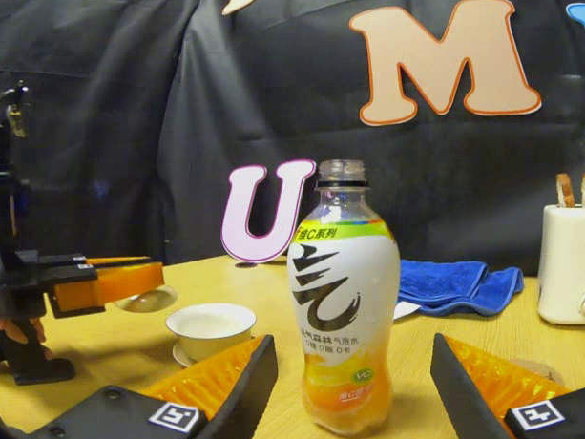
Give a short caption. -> Drink bottle between orange gripper fingers
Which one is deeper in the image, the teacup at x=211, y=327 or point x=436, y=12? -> point x=436, y=12
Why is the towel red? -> It's blue, not red.
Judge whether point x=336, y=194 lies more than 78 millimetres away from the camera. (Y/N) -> Y
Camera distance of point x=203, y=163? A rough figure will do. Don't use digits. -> nine hundred fifty-nine millimetres
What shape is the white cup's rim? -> Round
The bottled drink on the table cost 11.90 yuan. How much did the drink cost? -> The drink cost 11.90 yuan.
